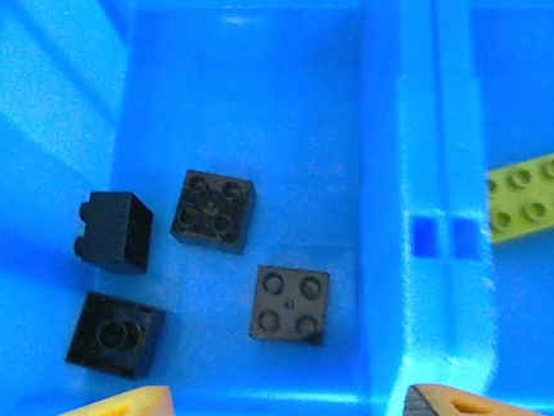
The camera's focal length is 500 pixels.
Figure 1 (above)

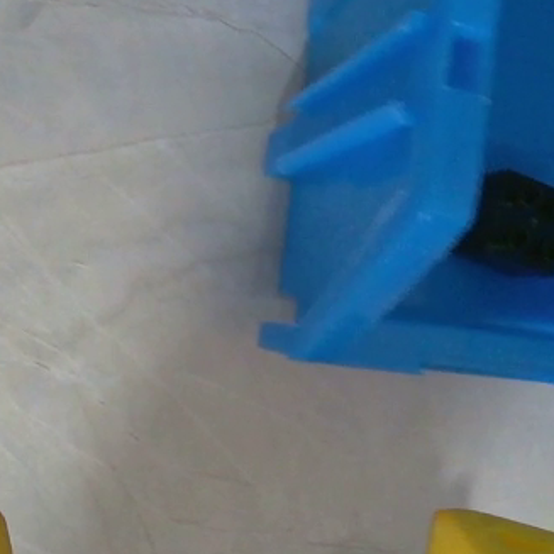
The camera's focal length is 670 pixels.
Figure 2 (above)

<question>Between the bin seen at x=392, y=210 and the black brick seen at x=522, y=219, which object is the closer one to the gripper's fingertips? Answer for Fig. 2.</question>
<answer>bin</answer>
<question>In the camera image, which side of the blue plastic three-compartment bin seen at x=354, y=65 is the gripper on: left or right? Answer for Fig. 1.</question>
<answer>left</answer>
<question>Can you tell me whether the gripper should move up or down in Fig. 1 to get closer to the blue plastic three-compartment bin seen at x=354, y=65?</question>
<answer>up</answer>
